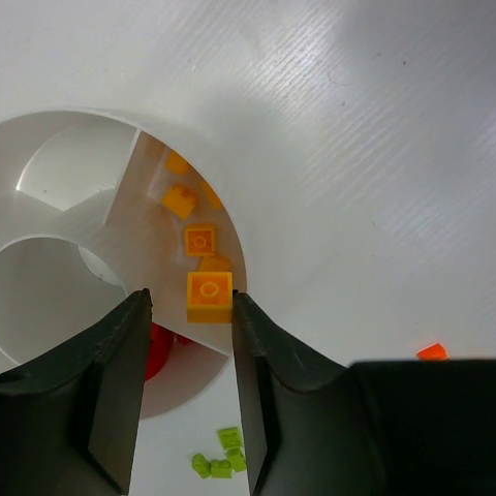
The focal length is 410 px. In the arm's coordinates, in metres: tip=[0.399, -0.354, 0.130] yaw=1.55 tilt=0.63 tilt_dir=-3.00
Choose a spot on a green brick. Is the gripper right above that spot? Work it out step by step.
Green brick: at (199, 464)
Spot straight below the gripper: (189, 298)
Gap right in the picture: about -0.014 m, ignoring height (the point only appears right of the landing spot because of the viewpoint)
Gap up in the picture: about -0.187 m
Picture right, in the arm's axes = (cos(yaw), sin(yaw)) = (cos(1.55), sin(1.55)) = (0.021, 1.000)
Picture up, in the arm's axes = (-sin(yaw), cos(yaw)) = (-1.000, 0.021)
Move = gap right * picture right + gap up * picture up = -0.014 * (0.021, 1.000) + (-0.187) * (-1.000, 0.021) = (0.187, -0.018) m
New position = tip + move = (0.399, -0.354) + (0.187, -0.018) = (0.586, -0.372) m
Distance to move = sqrt(0.187^2 + (-0.018)^2) = 0.188 m
Lined up (within 0.02 m)? 0.188 >= 0.02, so no
